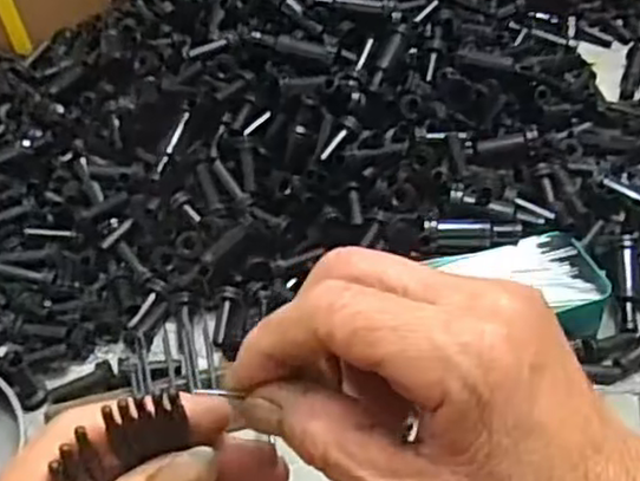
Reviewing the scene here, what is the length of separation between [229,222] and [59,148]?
0.551 ft

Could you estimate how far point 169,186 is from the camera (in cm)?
56.1

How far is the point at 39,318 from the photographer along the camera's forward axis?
524 millimetres

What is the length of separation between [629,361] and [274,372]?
340mm

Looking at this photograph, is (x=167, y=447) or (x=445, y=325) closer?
(x=445, y=325)

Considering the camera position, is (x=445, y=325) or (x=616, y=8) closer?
(x=445, y=325)

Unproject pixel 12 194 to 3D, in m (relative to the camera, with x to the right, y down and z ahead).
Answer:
(-0.225, -0.034, 0.606)

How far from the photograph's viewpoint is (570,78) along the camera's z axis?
701mm

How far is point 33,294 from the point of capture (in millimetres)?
548

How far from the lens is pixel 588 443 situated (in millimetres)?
202

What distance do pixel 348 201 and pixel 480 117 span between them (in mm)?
146

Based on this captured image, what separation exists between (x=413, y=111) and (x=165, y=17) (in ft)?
0.72

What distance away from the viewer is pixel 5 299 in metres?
0.55

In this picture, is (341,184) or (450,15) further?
(450,15)

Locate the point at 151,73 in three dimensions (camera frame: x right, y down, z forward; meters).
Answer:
(-0.124, -0.123, 0.605)

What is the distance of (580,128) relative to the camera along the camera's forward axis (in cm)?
63.7

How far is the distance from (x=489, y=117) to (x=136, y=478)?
1.520 ft

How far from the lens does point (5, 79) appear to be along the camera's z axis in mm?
735

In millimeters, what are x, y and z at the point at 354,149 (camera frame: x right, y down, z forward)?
(24, -62, 542)

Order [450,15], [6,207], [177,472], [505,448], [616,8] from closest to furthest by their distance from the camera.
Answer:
[505,448] < [177,472] < [6,207] < [450,15] < [616,8]

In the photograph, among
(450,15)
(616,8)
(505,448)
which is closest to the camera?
(505,448)

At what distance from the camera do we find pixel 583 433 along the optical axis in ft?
0.66
